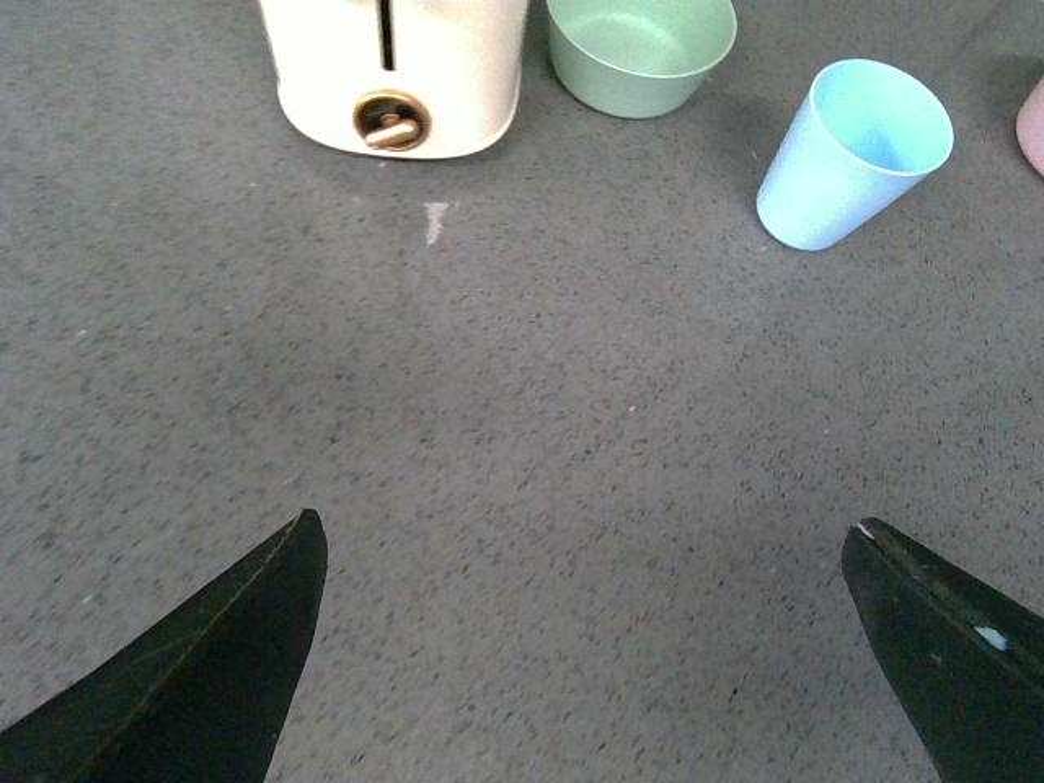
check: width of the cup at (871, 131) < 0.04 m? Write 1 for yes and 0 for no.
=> 0
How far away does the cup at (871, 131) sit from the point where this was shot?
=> 365 mm.
